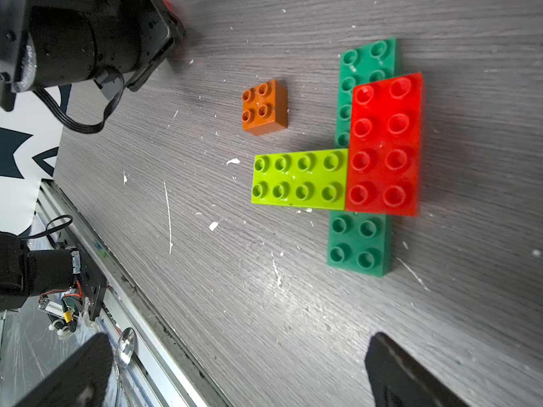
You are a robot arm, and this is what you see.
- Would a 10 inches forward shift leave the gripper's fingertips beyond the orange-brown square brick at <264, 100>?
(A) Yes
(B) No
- A
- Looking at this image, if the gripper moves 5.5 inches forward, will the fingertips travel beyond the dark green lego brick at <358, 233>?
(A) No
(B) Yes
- B
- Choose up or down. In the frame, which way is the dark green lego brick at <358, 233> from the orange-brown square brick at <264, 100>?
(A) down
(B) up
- A
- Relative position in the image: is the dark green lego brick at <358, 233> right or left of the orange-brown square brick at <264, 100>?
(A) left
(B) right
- B
